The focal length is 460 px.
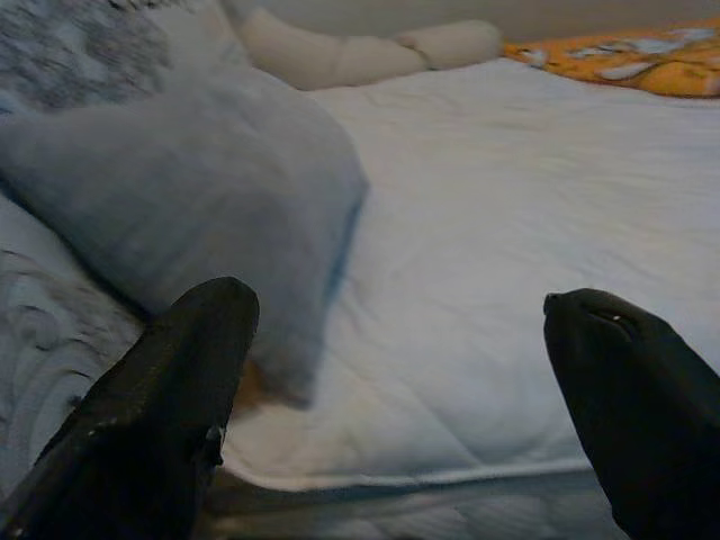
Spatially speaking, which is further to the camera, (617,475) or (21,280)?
(21,280)

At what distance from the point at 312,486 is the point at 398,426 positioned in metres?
0.088

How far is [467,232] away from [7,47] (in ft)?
1.550

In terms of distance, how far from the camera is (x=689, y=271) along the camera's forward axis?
490mm

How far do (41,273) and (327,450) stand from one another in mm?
248

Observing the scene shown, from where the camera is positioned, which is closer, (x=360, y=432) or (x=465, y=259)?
(x=360, y=432)

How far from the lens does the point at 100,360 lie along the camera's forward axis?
25.9 centimetres

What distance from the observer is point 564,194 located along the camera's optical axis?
25.60 inches

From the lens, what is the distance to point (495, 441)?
0.402 m

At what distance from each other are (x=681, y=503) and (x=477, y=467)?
37.5cm

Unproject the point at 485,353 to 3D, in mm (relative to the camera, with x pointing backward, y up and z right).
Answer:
(-423, -75, 111)

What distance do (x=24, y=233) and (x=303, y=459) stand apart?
0.852ft

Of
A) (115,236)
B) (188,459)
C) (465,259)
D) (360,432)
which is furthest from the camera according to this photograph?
(465,259)

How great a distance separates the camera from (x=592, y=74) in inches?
42.52

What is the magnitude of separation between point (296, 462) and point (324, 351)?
99 millimetres

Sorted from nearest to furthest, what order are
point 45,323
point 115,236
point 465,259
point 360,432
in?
point 45,323, point 115,236, point 360,432, point 465,259

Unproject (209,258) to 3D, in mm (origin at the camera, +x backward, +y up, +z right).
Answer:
(-335, 11, -114)

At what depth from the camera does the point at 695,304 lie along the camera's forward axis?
0.455 meters

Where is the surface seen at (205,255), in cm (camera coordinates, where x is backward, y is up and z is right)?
(-33.4, 1.3, -11.7)

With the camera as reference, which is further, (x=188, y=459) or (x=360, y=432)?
(x=360, y=432)

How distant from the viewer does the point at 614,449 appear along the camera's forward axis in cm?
7.6

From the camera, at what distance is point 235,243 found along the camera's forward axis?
0.343m

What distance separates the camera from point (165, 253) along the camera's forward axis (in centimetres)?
32.4
